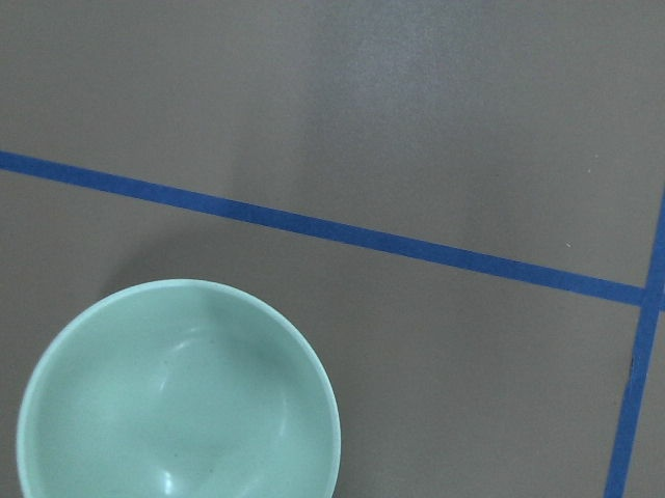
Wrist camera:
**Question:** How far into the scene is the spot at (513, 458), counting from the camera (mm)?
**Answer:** It's roughly 249 mm from the lens.

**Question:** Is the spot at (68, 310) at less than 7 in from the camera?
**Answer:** No.

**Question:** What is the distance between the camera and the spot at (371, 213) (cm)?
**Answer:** Depth: 26 cm.

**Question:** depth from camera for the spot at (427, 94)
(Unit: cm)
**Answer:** The camera is 26 cm from the spot at (427, 94).

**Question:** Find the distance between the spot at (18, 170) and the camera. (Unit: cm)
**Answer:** Estimated at 26 cm.

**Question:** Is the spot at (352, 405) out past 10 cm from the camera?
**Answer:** Yes.

